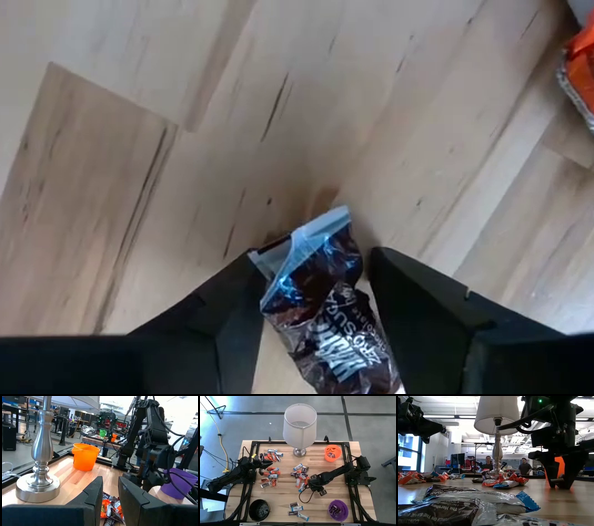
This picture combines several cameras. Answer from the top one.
How far would my fingertips travel in a straight line to get to the dark brown candy bar at pixel <321, 313>?
A. 1.1 centimeters
B. 0.5 centimeters
C. 5.1 centimeters
D. 2.3 centimeters

D

